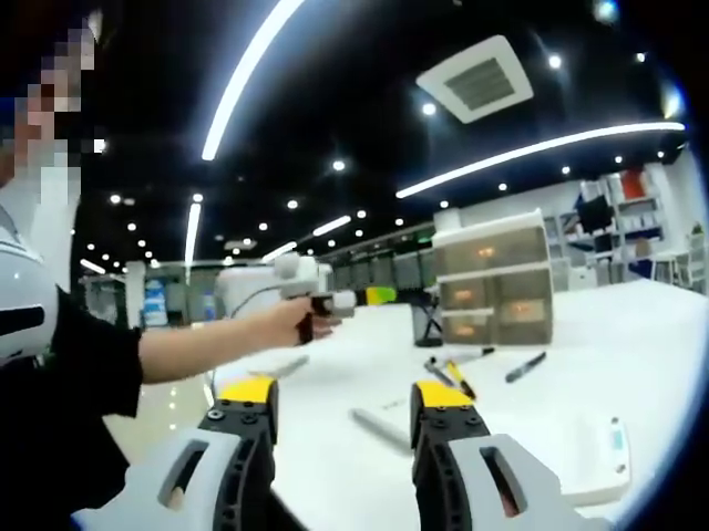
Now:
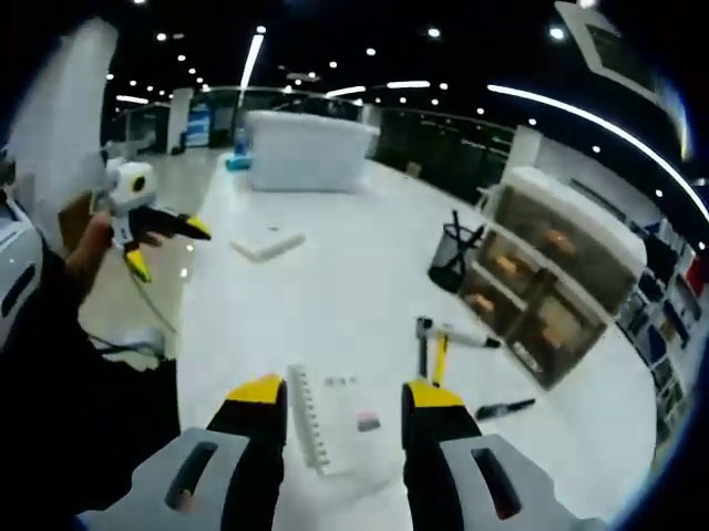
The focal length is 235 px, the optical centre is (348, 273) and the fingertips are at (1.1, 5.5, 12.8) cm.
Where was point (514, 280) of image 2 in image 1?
[474, 300]
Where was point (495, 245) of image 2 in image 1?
[449, 289]
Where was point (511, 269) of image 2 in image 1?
[467, 295]
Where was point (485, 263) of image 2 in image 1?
[450, 306]
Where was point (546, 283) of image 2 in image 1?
[494, 284]
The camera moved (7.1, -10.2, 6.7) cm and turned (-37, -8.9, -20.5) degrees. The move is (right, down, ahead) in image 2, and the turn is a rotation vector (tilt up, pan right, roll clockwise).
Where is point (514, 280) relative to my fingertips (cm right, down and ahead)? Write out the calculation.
Match in image 1: (474, 300)
Lens distortion: too large to triangulate
Estimated depth ≈ 26.0 cm
Right of the camera ≈ 22.4 cm
Down from the camera ≈ 0.9 cm
From the fingertips = (right, down, depth) − fingertips = (22.4, 0.9, 26.0) − (1.1, 5.5, 12.8) = (21.3, -4.6, 13.2) cm
Between the fingers? no
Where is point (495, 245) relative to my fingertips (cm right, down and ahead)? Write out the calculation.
Match in image 1: (449, 289)
Lens distortion: too large to triangulate
Estimated depth ≈ 28.2 cm
Right of the camera ≈ 20.7 cm
Down from the camera ≈ -4.1 cm
From the fingertips = (right, down, depth) − fingertips = (20.7, -4.1, 28.2) − (1.1, 5.5, 12.8) = (19.6, -9.6, 15.4) cm
Between the fingers? no
